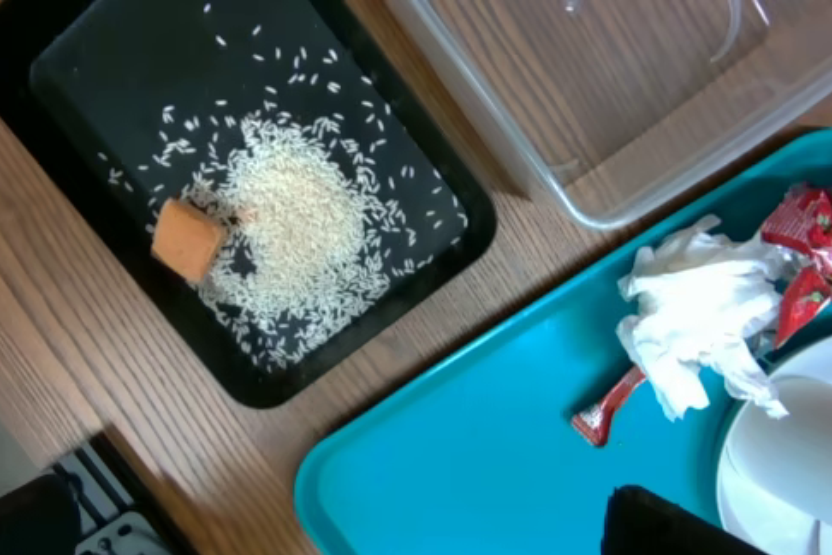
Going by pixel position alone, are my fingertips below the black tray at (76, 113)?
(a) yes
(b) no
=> a
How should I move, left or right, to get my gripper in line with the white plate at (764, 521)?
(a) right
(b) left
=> a
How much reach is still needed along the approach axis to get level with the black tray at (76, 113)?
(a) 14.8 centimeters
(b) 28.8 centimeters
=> b
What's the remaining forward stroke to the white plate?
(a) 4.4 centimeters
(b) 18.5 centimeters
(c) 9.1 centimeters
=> b
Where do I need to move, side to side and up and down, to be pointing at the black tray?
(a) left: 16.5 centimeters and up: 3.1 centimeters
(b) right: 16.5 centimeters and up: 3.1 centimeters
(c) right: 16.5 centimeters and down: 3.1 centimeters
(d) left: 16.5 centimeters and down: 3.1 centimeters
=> a
